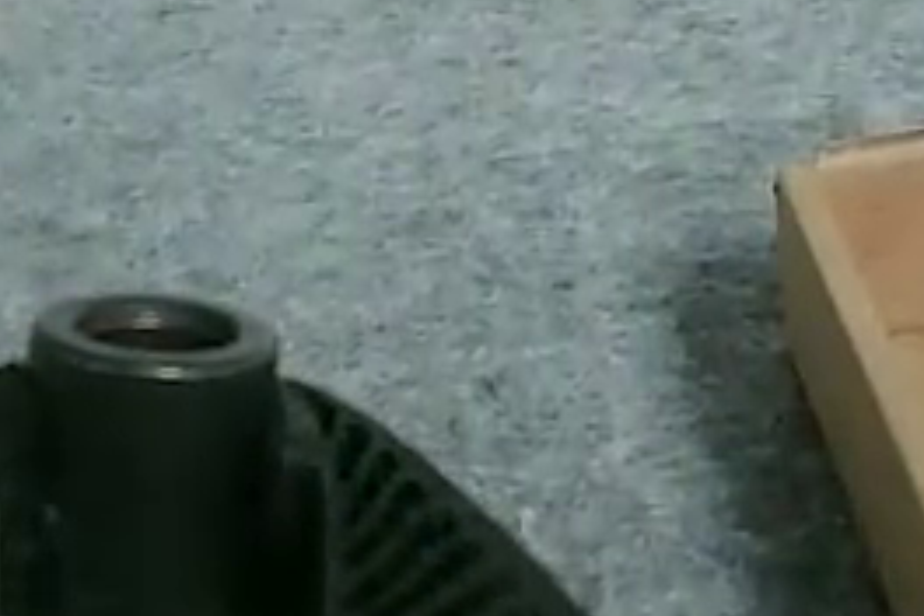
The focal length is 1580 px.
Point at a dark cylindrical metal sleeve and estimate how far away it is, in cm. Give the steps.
Position in the image: (155, 446)
Edges: (34, 549), (253, 568)
Span in the image = √((253 - 34)² + (568 - 549)²) = 220 px
True span ≈ 1.7 cm
Distance from the camera = focal length · true span / span in the image = 1580 · 1.7 / 220 = 12.2 cm
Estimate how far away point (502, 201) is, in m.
0.321
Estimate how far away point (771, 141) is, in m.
0.322
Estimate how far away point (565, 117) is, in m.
0.341
